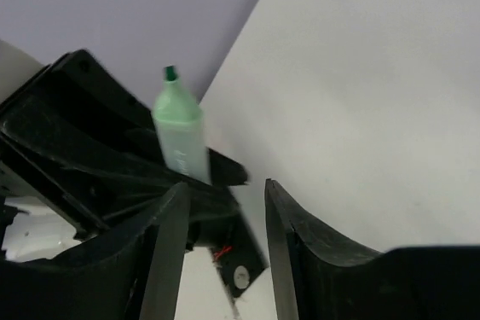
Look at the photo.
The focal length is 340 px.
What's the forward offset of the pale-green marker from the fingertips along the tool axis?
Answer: 2.4cm
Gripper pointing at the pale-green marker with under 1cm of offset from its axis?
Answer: no
